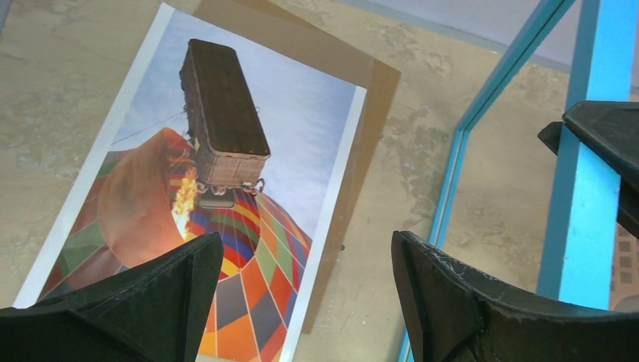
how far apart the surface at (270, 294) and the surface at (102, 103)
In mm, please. About 309 mm
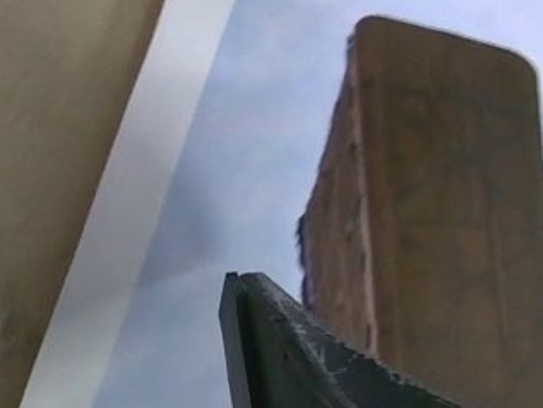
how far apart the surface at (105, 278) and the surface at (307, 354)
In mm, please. About 68 mm
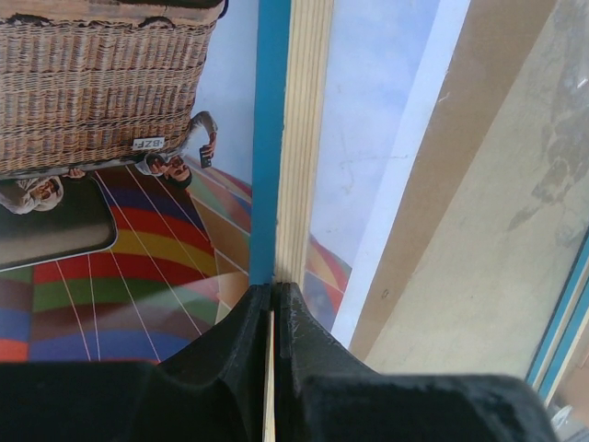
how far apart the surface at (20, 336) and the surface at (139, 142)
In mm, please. About 73 mm
